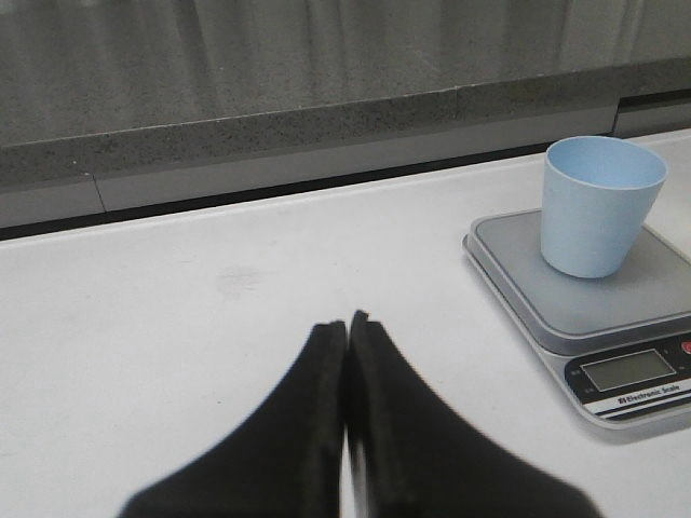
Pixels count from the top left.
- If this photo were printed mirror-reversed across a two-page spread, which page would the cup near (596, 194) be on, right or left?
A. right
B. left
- B
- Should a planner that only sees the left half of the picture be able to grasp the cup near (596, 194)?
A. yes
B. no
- B
